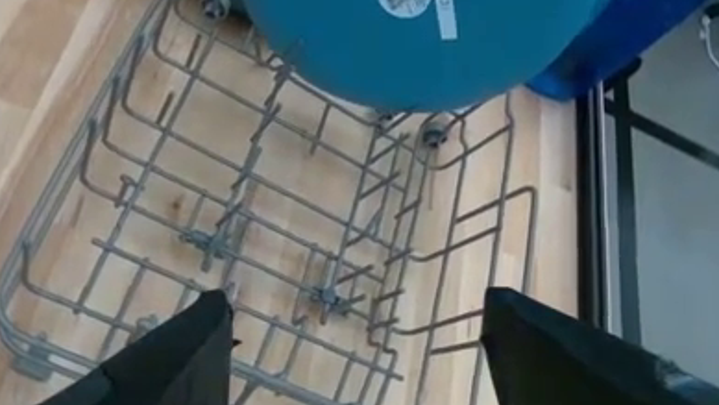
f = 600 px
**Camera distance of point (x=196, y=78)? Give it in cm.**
It's 50.9 centimeters away.

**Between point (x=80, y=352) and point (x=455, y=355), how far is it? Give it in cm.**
Around 31.2 centimeters, point to point.

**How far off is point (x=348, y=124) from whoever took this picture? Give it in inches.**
Around 22.6 inches.

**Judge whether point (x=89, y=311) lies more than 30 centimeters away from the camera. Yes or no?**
yes

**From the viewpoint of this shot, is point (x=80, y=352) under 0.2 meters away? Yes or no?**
no

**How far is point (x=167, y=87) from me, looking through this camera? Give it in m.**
0.498 meters, roughly.

